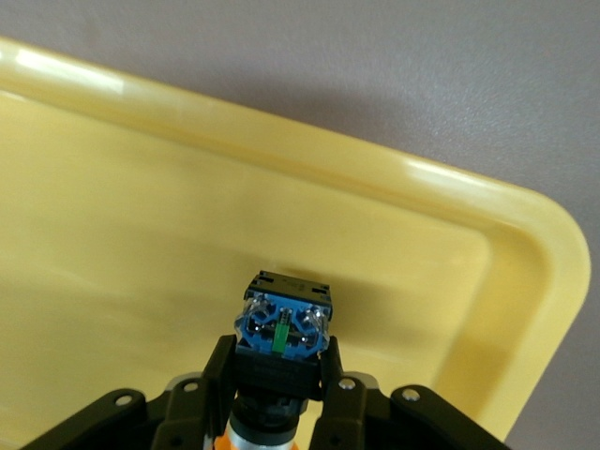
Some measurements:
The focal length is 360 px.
<question>Which of these is closer to the viewer: point (x=297, y=218) or the yellow-capped button at (x=282, y=328)?
[A] the yellow-capped button at (x=282, y=328)
[B] point (x=297, y=218)</question>
<answer>A</answer>
<question>Point (x=196, y=206) and point (x=291, y=49): which is further from the camera?
[A] point (x=196, y=206)
[B] point (x=291, y=49)</question>
<answer>A</answer>
<question>In this image, which is closer: point (x=331, y=369) or point (x=92, y=32)?
[A] point (x=92, y=32)
[B] point (x=331, y=369)</question>
<answer>B</answer>
<question>Does the gap between the lens and point (x=571, y=130) exceed 60 mm?
[A] No
[B] Yes</question>
<answer>B</answer>
<question>Say how far point (x=196, y=206) is from the yellow-capped button at (x=282, y=328).
[A] 71 mm
[B] 502 mm
[C] 261 mm
[D] 136 mm</question>
<answer>A</answer>
<question>What is the depth value of point (x=316, y=35)?
[A] 142 mm
[B] 51 mm
[C] 85 mm
[D] 236 mm</question>
<answer>A</answer>
<question>What's the spatial distance between point (x=297, y=218) and point (x=331, y=369)?
[A] 45 mm
[B] 65 mm
[C] 95 mm
[D] 31 mm</question>
<answer>B</answer>
